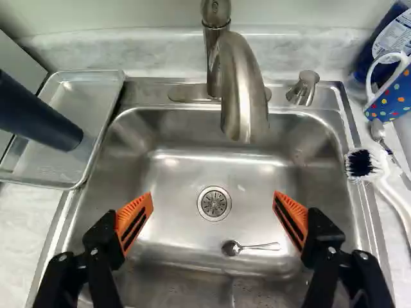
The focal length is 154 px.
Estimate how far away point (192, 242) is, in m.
0.47
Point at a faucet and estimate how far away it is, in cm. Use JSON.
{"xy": [243, 90], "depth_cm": 14.5}
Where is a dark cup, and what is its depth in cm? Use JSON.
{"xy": [39, 115], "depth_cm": 27.2}
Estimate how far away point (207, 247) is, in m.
0.46
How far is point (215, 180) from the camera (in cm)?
53.1
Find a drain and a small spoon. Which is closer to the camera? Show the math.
Drain: pixel (214, 204), depth ≈ 51.3 cm
Small spoon: pixel (260, 246), depth ≈ 44.8 cm
Depths: 44.8 < 51.3
Closer to the camera: small spoon
